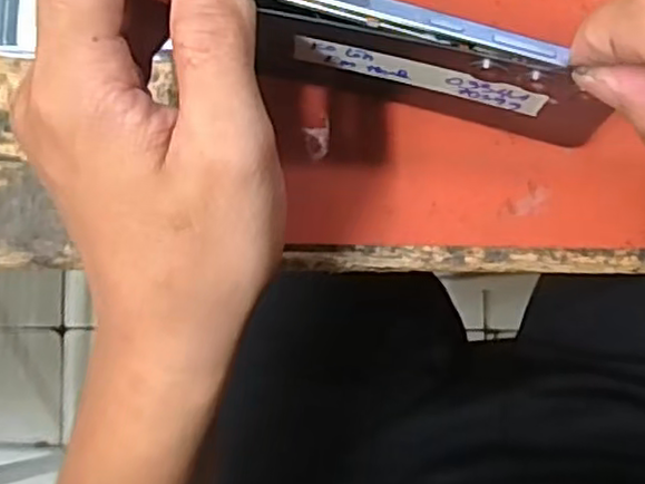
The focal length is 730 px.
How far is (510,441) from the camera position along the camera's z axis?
1.420ft

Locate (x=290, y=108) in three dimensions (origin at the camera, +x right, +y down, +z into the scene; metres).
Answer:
(-0.012, -0.055, 0.300)

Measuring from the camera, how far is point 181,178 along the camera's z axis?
0.210 metres

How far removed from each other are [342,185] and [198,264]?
9.5cm

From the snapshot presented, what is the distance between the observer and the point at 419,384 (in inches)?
17.80

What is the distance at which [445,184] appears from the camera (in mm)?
289

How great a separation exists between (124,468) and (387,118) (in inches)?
5.95

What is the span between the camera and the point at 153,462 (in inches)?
9.97

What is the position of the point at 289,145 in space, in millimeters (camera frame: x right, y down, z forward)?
(-12, -40, 301)

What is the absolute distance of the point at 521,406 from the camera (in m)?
0.435

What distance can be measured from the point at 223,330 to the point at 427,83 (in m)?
0.104

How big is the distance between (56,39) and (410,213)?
14.8cm

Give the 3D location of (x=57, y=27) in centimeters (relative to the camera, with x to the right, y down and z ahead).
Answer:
(-7.0, -5.8, 20.0)

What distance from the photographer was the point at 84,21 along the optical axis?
20.1cm

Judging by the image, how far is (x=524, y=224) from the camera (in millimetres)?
285

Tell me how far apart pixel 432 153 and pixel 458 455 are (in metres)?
0.216

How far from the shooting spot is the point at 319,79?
0.296 metres
